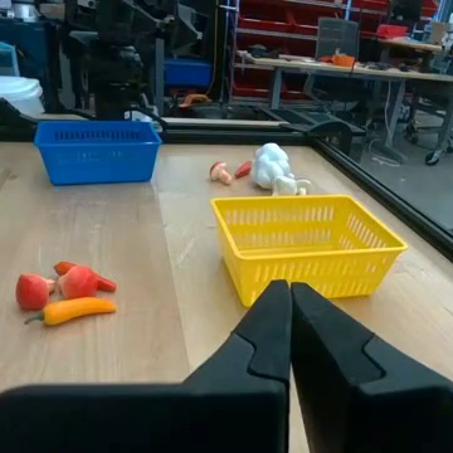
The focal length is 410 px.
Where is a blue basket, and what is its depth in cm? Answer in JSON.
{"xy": [95, 151], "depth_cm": 50.4}
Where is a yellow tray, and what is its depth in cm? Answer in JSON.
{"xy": [310, 239], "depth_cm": 43.1}
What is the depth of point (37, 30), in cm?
222.7
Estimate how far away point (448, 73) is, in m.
3.51
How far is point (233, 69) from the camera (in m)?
3.62
